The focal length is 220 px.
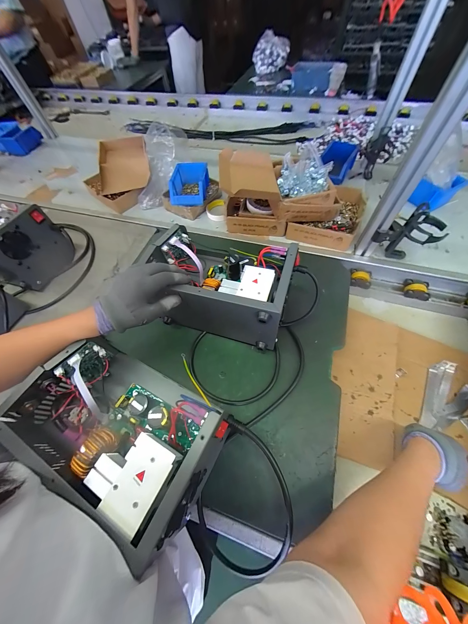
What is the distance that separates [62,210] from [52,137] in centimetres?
67.3

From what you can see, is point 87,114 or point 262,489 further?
point 87,114

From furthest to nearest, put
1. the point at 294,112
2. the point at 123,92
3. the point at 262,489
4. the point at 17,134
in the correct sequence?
the point at 123,92 > the point at 294,112 > the point at 17,134 > the point at 262,489

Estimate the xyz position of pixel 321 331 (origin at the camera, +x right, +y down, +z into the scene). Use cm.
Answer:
(20.1, 4.5, 49.5)

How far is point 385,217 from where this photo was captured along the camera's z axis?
502 millimetres

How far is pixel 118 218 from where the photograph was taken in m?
0.76

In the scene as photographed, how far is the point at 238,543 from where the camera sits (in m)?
0.33

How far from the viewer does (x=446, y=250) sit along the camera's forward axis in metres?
0.59

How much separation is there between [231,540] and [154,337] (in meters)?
0.39

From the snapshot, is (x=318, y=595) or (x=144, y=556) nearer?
(x=318, y=595)

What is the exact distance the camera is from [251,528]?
1.106ft

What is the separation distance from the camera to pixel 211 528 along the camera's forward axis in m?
0.34

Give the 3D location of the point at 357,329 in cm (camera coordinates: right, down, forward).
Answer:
(31.4, 4.5, 55.0)

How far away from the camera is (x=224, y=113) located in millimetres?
1307

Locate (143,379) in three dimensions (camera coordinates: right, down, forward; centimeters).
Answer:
(-17.1, 12.8, 41.0)

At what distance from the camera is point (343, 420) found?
46.8 cm

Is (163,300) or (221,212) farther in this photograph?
(221,212)

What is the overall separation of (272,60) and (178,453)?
222.5 cm

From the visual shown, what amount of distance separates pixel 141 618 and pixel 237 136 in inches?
61.87

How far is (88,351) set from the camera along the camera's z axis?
0.36 meters

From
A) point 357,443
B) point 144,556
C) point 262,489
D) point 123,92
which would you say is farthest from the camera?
point 123,92

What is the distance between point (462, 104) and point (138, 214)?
31.96 inches

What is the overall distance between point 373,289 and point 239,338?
0.41m
